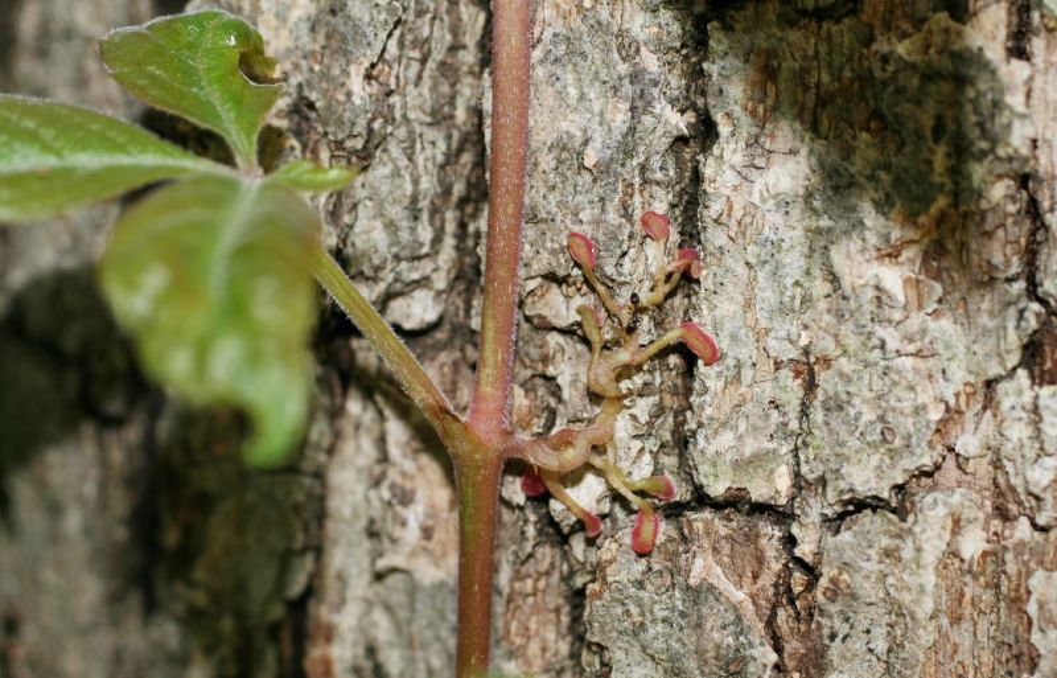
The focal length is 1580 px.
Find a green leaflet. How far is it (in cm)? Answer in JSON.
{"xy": [221, 299], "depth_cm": 9.5}
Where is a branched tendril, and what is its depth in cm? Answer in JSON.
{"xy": [611, 391], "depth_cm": 13.5}
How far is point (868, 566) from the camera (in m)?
0.132
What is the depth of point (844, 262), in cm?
13.2
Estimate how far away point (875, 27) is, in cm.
13.0
